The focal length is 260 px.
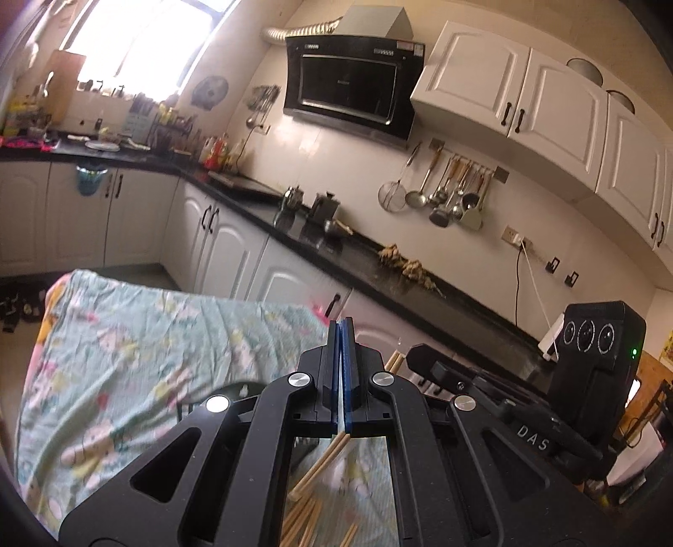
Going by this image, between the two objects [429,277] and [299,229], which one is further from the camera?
[429,277]

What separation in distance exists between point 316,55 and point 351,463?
68.39 inches

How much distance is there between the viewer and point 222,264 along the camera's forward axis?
112.2cm

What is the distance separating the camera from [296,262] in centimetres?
92.3

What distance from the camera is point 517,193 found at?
1012 millimetres

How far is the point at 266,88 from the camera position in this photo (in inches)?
63.81

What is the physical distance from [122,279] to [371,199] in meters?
1.520

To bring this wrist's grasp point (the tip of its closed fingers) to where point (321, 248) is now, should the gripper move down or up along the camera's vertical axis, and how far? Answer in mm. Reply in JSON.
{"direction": "up", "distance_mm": 105}

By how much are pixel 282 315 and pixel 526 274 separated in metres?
1.125

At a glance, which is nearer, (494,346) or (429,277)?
(494,346)

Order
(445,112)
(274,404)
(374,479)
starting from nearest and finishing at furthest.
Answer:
(274,404) → (374,479) → (445,112)

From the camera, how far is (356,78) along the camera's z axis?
1.097 metres

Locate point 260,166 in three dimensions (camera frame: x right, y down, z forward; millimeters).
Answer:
(-535, -712, 1674)

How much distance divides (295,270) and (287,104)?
3.939 ft

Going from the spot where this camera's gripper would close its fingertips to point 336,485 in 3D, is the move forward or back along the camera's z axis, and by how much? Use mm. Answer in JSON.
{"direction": "forward", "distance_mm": 181}

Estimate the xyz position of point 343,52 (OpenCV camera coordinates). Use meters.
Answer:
(0.035, -1.135, 1.019)

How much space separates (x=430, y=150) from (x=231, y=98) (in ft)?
5.302

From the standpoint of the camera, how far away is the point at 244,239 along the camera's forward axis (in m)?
1.039

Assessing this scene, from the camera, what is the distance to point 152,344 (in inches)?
15.67

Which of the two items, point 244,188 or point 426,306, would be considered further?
point 244,188

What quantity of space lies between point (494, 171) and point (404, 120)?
516 mm

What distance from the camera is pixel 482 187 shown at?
1.078 meters

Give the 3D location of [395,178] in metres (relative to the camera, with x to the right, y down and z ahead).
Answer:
(0.310, -0.471, 1.280)

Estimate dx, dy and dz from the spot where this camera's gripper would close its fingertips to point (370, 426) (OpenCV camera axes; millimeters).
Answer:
(11, 13, -63)

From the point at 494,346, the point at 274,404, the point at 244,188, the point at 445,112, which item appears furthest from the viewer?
the point at 244,188

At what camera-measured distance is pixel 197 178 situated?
3.854 feet

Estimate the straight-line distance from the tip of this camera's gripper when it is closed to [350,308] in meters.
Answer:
0.717
